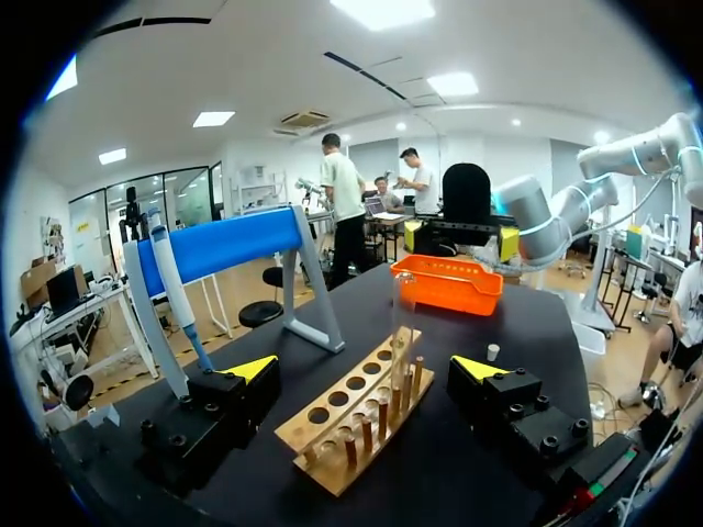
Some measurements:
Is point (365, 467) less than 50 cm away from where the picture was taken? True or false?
True
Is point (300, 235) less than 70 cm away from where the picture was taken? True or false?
True
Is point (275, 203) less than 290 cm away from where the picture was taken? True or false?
False
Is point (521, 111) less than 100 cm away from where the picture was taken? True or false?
False
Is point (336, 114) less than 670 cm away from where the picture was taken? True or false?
True
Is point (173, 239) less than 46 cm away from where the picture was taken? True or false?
True
